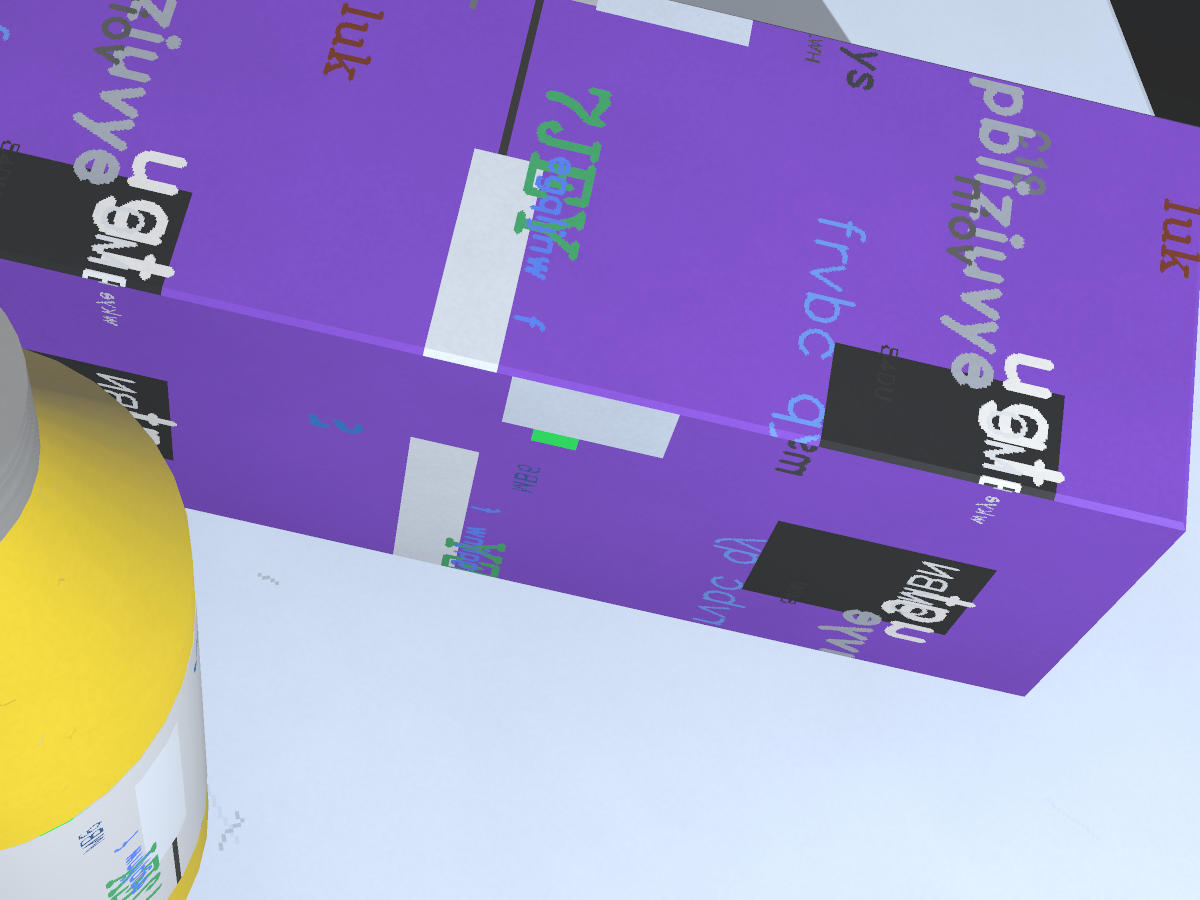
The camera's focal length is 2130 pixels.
Q: From the camera's point of view, is pixel [197, 836] more than 50 cm away?
a: Yes
b: No
A: b
Q: Give the depth of pixel [473, 719] relative to the camera.
a: 173.7 cm
b: 57.5 cm
c: 33.1 cm
d: 100.0 cm
A: c
Q: Checking: how far is pixel [949, 583] from pixel [278, 193]?
a: 2.5 cm
b: 11.2 cm
c: 1.2 cm
d: 5.3 cm
A: b
Q: Say the depth of pixel [949, 583].
a: 12.3 cm
b: 49.9 cm
c: 19.6 cm
d: 31.3 cm
A: d
Q: Please report the distance between the lens and pixel [278, 193].
a: 28.7 cm
b: 13.9 cm
A: a
Q: If I drew a straight line from pixel [1119, 351] to pixel [197, 836], how long would it be?
a: 7.4 cm
b: 14.6 cm
A: b
Q: What distance separates pixel [703, 276] from pixel [473, 719]?
a: 17.5 cm
b: 8.4 cm
c: 4.0 cm
A: b
